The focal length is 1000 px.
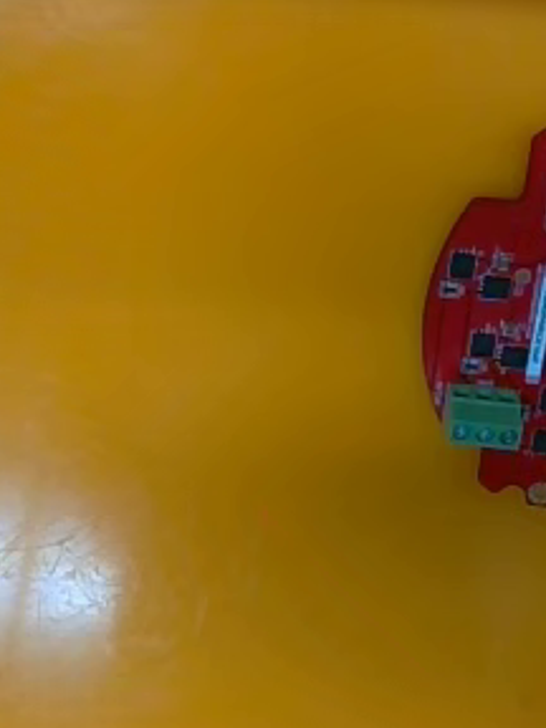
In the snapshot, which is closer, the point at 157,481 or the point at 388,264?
the point at 388,264

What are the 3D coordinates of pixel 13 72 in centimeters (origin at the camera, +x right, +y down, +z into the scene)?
(-5.3, -5.9, 19.7)

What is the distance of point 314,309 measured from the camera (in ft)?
0.73

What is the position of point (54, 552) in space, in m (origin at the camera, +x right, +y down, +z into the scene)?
(-0.055, 0.047, 0.247)

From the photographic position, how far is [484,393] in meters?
0.23

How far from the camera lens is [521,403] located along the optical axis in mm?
229

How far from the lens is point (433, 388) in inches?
9.10

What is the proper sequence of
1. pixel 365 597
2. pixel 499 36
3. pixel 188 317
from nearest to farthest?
pixel 499 36
pixel 188 317
pixel 365 597

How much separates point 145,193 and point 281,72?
3.8cm

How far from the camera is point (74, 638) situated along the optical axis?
258mm

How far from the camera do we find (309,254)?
0.714 feet

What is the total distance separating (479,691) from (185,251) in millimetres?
146

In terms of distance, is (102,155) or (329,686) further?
(329,686)

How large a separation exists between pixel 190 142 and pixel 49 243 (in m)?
0.04

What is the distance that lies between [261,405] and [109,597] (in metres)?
0.07

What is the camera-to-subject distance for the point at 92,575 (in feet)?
0.82

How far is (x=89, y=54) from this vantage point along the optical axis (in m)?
0.20

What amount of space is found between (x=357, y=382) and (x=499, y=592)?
71 millimetres

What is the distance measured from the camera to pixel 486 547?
25.3cm

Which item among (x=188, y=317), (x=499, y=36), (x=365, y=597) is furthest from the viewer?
(x=365, y=597)

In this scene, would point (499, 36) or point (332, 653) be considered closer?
point (499, 36)

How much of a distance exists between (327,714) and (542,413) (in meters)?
0.10

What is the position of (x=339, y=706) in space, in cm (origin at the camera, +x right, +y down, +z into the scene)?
(1.8, 9.2, 27.3)
